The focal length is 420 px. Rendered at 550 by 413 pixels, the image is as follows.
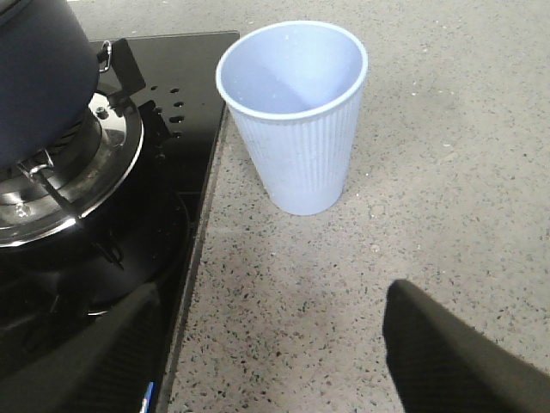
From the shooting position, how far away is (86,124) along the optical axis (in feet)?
1.088

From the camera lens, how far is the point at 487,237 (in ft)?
0.888

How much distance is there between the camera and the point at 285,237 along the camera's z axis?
0.289 metres

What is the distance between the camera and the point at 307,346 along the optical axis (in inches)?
9.58

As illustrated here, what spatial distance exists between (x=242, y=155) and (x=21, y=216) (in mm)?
169

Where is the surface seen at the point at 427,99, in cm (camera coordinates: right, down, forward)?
(12.5, -8.2, 35.4)

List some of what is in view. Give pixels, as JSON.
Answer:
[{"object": "pale blue cup", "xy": [296, 112]}]

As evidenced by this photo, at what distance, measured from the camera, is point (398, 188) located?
0.990 feet

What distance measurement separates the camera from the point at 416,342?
0.093 m

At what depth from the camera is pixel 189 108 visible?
373mm

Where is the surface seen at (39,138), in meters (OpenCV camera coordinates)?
(-0.153, -0.037, 0.272)

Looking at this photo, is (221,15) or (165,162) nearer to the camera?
(165,162)

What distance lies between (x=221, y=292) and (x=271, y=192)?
0.243ft

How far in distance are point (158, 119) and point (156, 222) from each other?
0.110m

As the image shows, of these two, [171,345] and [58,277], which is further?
[58,277]

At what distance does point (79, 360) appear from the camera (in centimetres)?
7.6

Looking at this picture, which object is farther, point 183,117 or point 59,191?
point 183,117

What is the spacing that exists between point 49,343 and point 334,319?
17.3 cm
